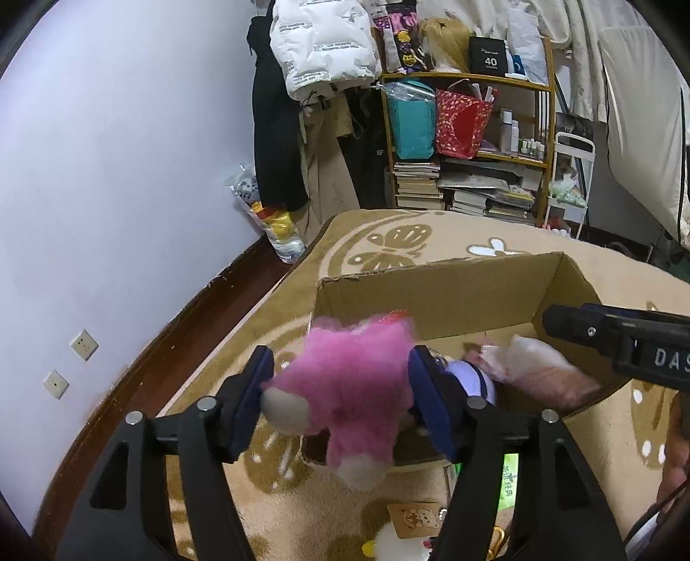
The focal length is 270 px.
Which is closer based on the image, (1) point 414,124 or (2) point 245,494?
(2) point 245,494

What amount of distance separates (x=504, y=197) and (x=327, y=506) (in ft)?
3.824

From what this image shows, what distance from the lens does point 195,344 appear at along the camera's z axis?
945 millimetres

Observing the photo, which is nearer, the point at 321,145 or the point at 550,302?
the point at 550,302

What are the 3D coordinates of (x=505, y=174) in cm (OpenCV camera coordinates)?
(69.7, -45.5, 90.9)

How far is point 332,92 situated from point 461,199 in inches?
26.47

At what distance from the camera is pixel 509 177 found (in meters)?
0.910

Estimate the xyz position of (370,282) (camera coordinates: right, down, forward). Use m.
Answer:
(0.024, 0.000, 0.217)

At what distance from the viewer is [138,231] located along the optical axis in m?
0.717

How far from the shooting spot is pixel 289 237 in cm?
113.5

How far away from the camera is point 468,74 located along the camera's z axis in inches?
26.12

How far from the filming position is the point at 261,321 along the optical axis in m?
0.365

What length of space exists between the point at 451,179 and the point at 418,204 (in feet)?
0.613

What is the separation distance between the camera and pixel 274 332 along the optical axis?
0.342m

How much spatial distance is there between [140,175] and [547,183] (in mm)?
1520

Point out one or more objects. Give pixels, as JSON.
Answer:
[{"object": "pink fluffy toy", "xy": [345, 380]}, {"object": "white plush", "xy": [393, 544]}]

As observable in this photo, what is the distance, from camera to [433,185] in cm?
100.1
